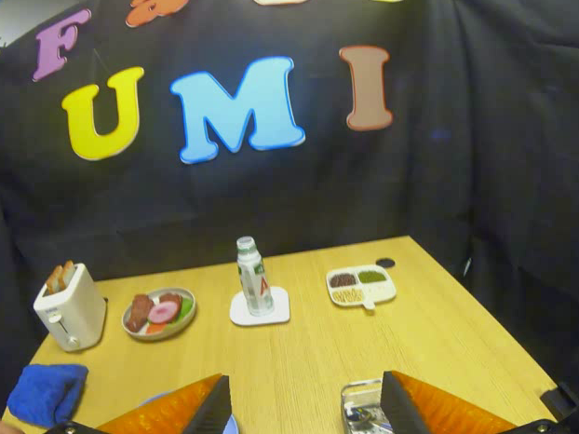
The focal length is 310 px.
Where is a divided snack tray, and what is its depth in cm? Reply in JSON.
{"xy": [366, 292], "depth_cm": 69.2}
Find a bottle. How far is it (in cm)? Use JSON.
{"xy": [250, 266], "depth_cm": 60.7}
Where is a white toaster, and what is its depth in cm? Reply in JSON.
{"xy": [73, 308], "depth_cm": 53.9}
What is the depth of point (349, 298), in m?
0.682
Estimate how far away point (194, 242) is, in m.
0.884
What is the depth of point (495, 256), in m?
0.792
